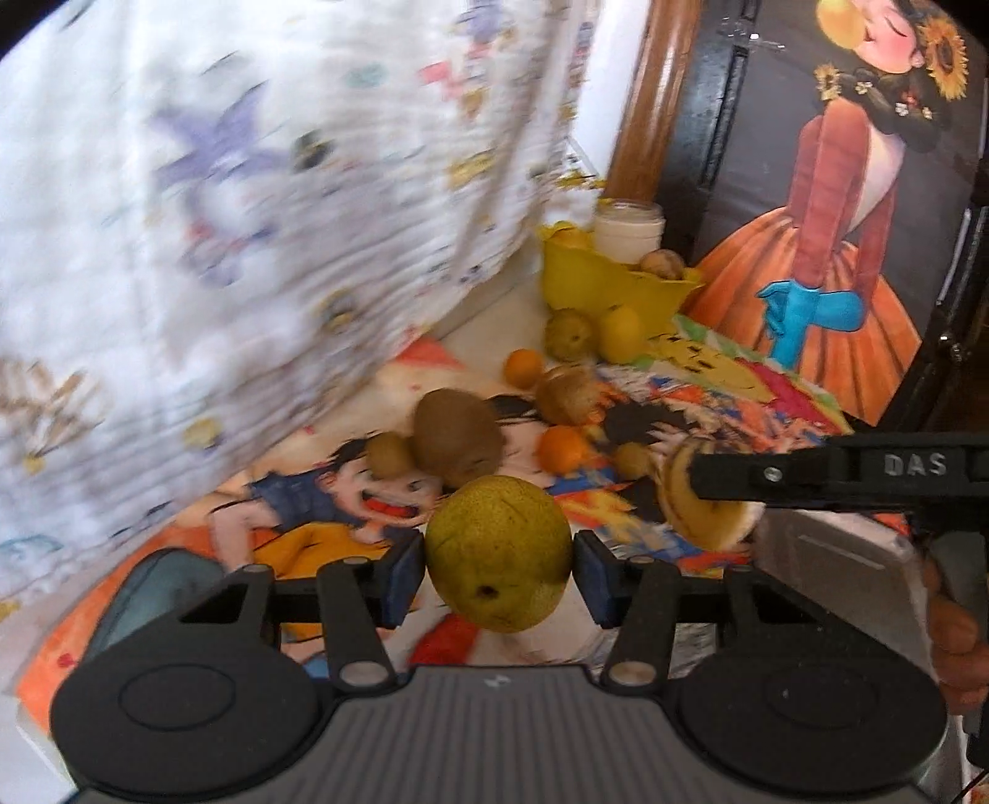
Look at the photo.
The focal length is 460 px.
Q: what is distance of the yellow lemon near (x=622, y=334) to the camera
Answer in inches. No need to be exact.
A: The depth is 17 in.
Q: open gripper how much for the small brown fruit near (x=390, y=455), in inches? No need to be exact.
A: 1 in
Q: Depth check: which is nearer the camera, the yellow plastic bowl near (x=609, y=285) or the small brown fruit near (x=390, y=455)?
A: The small brown fruit is nearer the lens.
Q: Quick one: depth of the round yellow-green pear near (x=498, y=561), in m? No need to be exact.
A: It's about 0.12 m away.
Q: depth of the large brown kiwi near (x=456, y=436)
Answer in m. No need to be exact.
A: Its depth is about 0.24 m.
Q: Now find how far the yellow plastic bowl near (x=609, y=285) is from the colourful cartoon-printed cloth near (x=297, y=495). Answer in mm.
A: Best guess: 368 mm.
